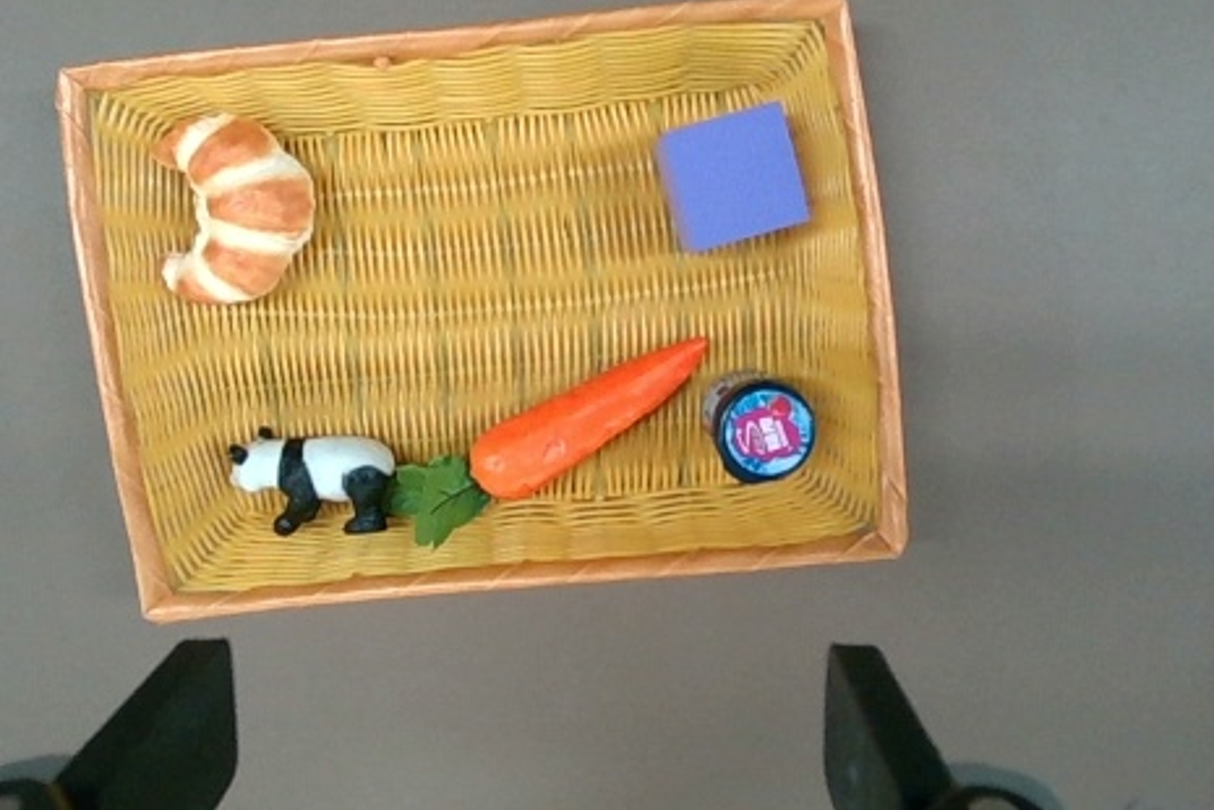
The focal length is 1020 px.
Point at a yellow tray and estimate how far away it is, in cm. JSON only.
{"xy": [873, 338], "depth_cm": 49.9}
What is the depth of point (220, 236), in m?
0.52
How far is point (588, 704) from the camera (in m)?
0.58
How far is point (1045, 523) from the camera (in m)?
0.57
